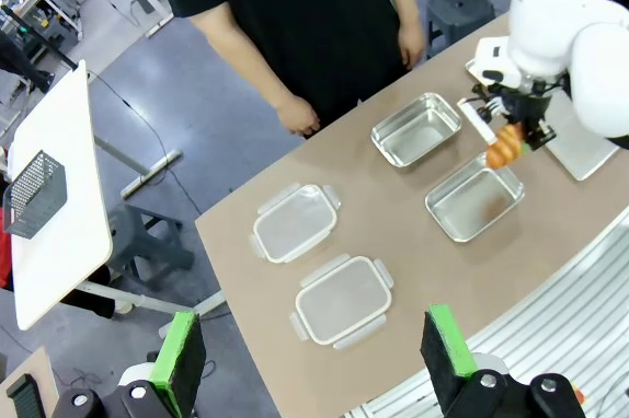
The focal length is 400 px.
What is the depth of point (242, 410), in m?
1.676
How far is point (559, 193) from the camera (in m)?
0.732
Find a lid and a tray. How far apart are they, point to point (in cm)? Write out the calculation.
Lid: pixel (298, 219), depth ≈ 91.2 cm
Tray: pixel (427, 123), depth ≈ 89.3 cm
Offset in the image plane ≈ 37.7 cm
Depth offset = 91.2 − 89.3 = 1.9 cm
Straight-line distance = √(offset in the image plane² + depth offset²) = √(37.7² + 1.9²) = 37.7 cm
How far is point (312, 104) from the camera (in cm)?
102.8
